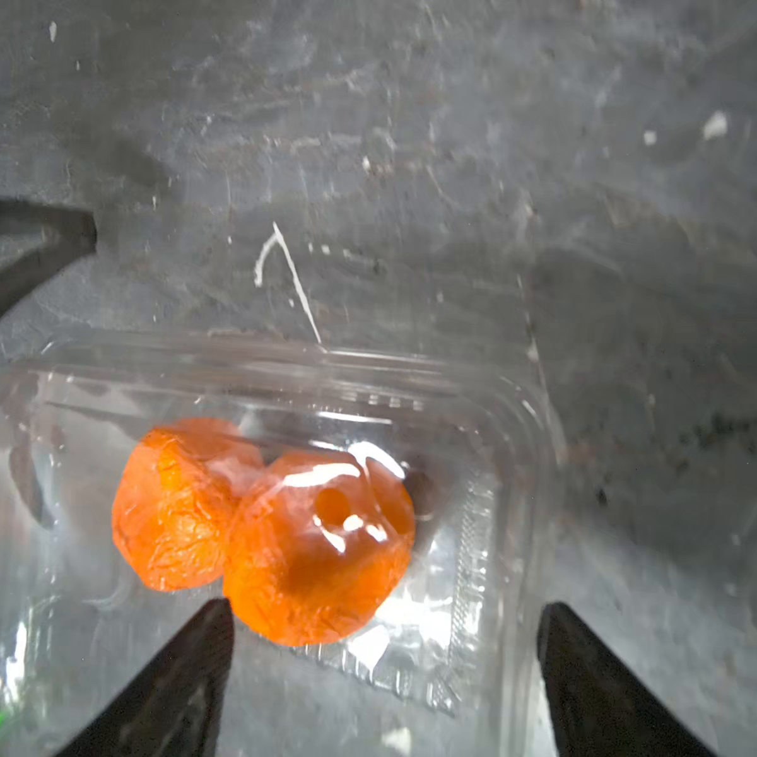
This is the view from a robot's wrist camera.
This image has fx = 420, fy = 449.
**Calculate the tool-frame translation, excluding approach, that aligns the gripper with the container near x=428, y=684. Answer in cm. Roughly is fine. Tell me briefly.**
You'd move 1 centimetre right and 7 centimetres down.

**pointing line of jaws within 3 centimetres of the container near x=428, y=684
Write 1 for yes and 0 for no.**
0

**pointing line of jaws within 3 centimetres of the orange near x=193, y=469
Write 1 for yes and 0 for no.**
0

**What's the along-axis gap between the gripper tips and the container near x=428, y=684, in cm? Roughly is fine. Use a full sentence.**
Along where the gripper points, the separation between its tips and the container near x=428, y=684 is 3 centimetres.

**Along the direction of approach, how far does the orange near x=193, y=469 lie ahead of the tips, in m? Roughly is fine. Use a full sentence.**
The approach depth from the fingertips to the orange near x=193, y=469 is about 0.05 metres.

